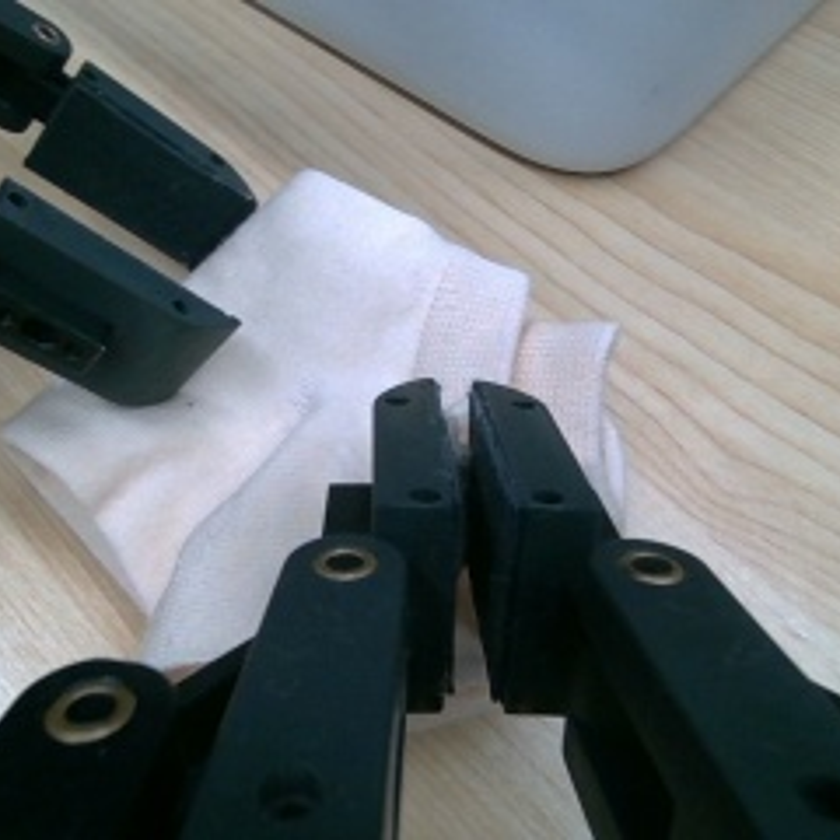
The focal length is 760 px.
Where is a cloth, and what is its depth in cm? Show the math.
Position in the image: (187, 481)
Edges: (46, 492), (524, 319)
Apparent size = sqrt((524 - 46)^2 + (492 - 319)^2) = 508 px
True size: about 8.0 cm
Depth = focal length * true size / apparent size = 760 * 8.0 / 508 = 12.0 cm
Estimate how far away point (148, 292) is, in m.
0.12
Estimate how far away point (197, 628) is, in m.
0.09
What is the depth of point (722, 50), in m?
0.18
